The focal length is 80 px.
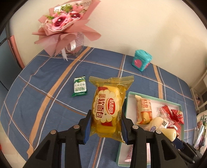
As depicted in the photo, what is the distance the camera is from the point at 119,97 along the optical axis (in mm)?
103

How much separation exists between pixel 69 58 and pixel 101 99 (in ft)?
1.232

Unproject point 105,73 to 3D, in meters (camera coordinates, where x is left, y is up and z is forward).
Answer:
(-0.004, 0.070, 0.323)

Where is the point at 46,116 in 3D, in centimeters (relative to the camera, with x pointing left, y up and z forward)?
(19.3, -8.6, 20.3)

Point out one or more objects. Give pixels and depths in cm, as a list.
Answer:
- yellow bread packet (109, 103): 9.6 cm
- blue plaid cloth (51, 80): 28.4 cm

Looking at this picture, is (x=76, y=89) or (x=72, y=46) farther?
(x=72, y=46)

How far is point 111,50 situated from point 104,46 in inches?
1.84

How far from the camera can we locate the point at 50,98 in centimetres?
24.1

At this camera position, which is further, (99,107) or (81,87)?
(81,87)

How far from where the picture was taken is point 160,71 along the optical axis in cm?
39.5

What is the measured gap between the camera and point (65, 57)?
1.015 ft

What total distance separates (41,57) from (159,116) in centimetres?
73.0

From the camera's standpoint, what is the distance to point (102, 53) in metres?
0.417

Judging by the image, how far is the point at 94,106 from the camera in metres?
0.099

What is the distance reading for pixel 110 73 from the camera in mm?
328

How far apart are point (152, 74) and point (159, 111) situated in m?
0.208

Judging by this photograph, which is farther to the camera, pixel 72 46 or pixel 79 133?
pixel 72 46

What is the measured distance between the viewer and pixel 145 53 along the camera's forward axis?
318 mm
